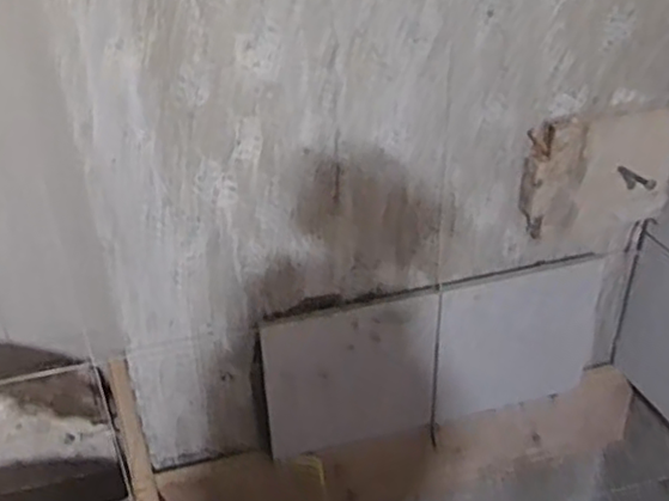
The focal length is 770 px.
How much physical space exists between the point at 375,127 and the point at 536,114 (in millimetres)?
129

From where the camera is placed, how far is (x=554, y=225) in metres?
0.636

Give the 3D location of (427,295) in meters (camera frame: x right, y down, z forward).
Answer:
(0.075, 0.037, 0.625)

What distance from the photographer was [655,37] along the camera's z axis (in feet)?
1.974

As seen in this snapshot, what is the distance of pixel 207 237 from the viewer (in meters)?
0.565

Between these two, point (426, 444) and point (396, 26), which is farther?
point (426, 444)

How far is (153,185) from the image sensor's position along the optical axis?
533 millimetres

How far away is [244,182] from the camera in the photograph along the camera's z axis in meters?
0.550

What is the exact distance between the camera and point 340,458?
68.9cm

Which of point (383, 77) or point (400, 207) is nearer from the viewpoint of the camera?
point (383, 77)

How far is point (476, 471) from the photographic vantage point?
0.777 m

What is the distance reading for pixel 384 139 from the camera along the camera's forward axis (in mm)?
566

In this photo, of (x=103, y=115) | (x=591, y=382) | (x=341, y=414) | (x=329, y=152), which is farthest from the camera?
(x=591, y=382)

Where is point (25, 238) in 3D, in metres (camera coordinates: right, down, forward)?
(-0.295, -0.012, 0.716)

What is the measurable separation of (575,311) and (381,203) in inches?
8.08

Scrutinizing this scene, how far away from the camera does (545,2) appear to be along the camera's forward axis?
1.815 ft

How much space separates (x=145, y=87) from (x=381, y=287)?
0.252m

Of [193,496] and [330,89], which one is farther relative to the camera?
[193,496]

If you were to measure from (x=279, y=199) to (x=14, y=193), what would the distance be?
11.30 inches

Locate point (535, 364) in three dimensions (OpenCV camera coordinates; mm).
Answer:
(180, 102, 698)

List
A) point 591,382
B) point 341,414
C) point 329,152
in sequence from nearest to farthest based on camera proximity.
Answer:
point 329,152 < point 341,414 < point 591,382

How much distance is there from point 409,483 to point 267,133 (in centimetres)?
40.2

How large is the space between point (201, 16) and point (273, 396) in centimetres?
30.7
